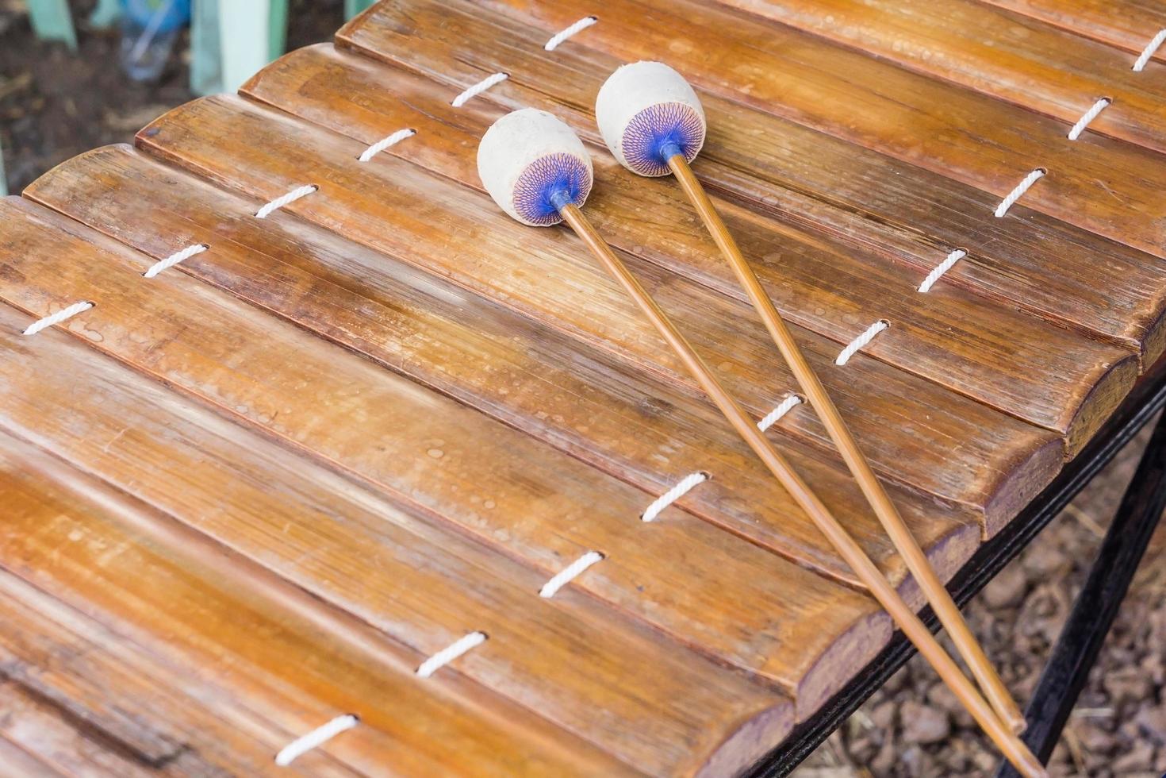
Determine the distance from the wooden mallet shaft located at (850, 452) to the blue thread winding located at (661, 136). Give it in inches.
About 8 inches.

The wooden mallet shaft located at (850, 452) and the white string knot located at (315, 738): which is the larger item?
The wooden mallet shaft.

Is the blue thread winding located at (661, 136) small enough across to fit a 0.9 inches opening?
No.

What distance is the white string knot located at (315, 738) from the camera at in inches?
About 29 inches.

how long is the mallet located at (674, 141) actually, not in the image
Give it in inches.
About 14 inches.

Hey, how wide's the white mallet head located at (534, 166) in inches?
About 2 inches.

